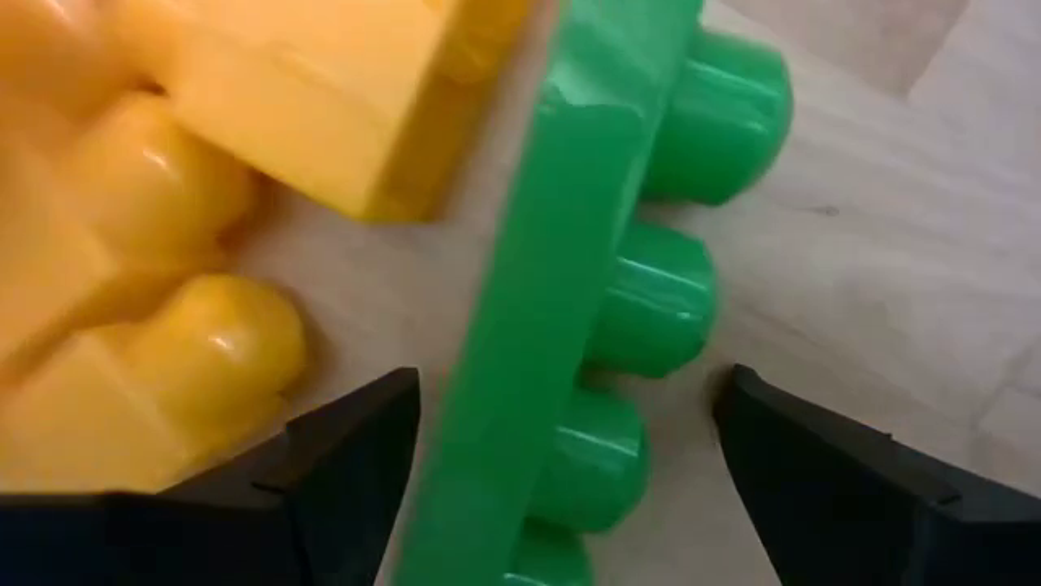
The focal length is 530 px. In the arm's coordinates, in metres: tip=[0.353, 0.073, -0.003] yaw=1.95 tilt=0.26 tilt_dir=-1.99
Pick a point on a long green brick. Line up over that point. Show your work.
Long green brick: at (594, 326)
Going straight down, the gripper lands at: (573, 386)
Gap right in the image ~ 0.006 m
Gap up in the image ~ 0.017 m
Image right, in the arm's axes = (cos(yaw), sin(yaw)) = (cos(1.95), sin(1.95)) = (-0.370, 0.929)
Image up, in the arm's axes = (-sin(yaw), cos(yaw)) = (-0.929, -0.370)
Move = gap right * image right + gap up * image up = 0.006 * (-0.370, 0.929) + 0.017 * (-0.929, -0.370) = (-0.018, -0.001) m
Target = tip + move = (0.353, 0.073) + (-0.018, -0.001) = (0.335, 0.072) m
Length of the move = sqrt((-0.018)**2 + (-0.001)**2) = 0.018 m
Already lined up (within 0.02 m)? 0.018 < 0.02, so yes
